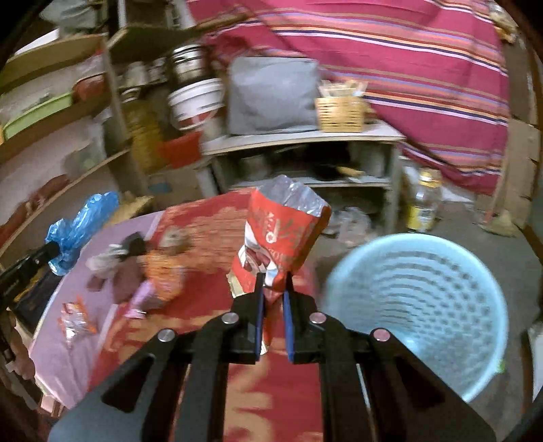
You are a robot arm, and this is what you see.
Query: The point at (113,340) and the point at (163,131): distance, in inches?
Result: ~44.1 in
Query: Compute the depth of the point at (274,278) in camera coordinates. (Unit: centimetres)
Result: ~10.7 cm
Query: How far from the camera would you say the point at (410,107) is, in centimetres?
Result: ~74.6 cm
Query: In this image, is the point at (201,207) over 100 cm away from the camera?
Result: no
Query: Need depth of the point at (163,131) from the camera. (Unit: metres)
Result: ~0.997 m
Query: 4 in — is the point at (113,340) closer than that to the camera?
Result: no
